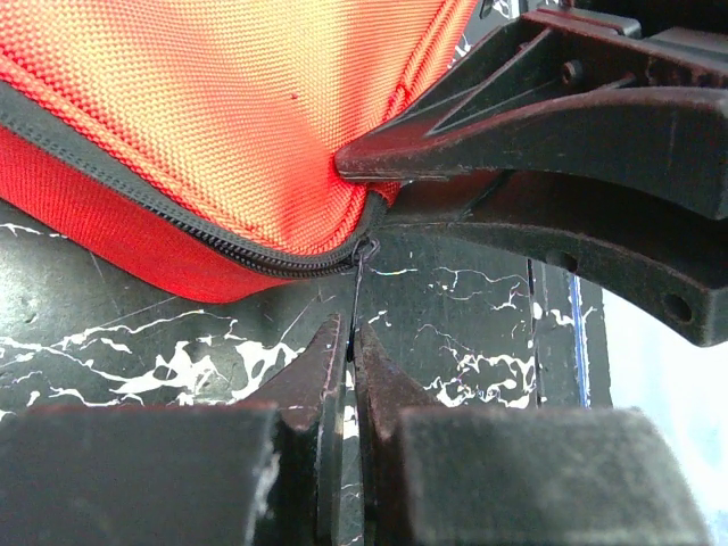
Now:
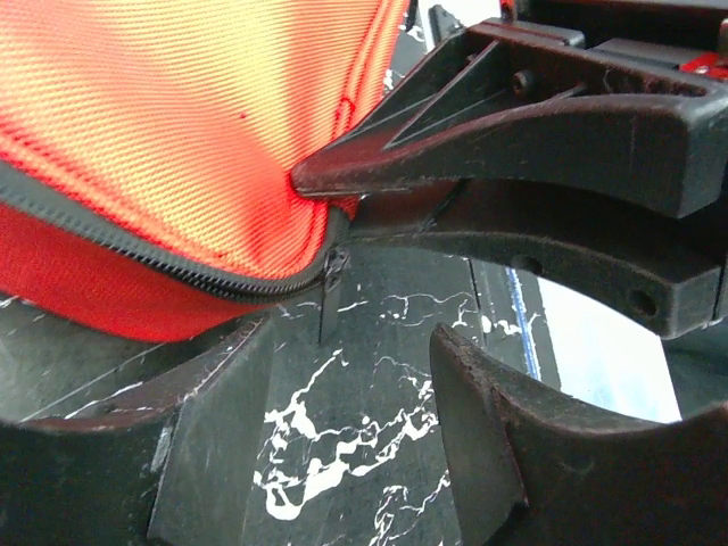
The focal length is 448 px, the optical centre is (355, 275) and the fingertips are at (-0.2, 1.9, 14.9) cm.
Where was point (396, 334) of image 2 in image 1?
[442, 305]
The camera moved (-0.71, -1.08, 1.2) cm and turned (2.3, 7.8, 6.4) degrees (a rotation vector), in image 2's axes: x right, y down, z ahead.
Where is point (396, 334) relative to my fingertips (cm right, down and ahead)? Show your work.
Same point in image 1: (442, 305)
Lens distortion: small
Corrected for the turn = (442, 305) rotated by (-2.3, -7.8, -6.4) degrees = (384, 316)
Shift in y = 316 - 334 = -18 px
Pixels from centre = 316 - 275 = 41 px
Depth = (focal length * move down - pixels from centre * move ahead) / shift = (448 * (-1.08) - 41 * 1.2) / (-18) = (-483.84 - 49.2) / (-18) = -533.04 / (-18) = 29.6 cm
Right of the camera = (x - centre x) * depth / focal length = (396 - 355) * 29.6 / 448 = 2.7 cm
Down from the camera = (y - centre y) * depth / focal length = (334 - 275) * 29.6 / 448 = 3.9 cm
Offset = (right, down, depth) - fingertips = (2.7, 3.9, 29.6) - (-0.2, 1.9, 14.9) = (2.9, 2.0, 14.7) cm
Would the fingertips close on that exact spot? no
